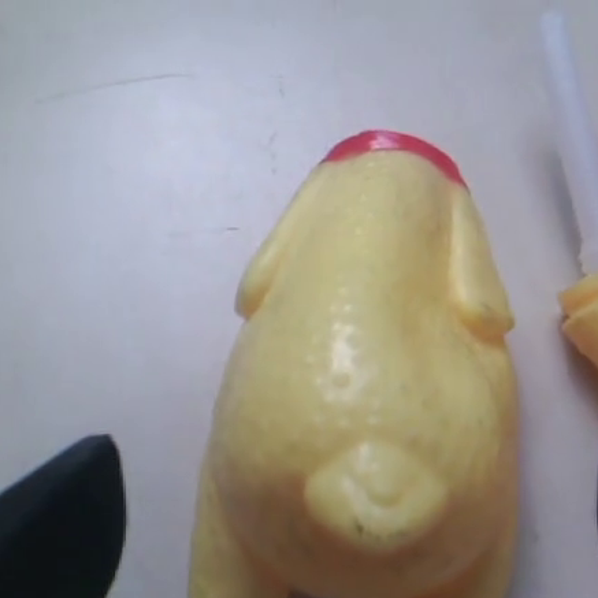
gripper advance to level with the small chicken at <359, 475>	0.008 metres
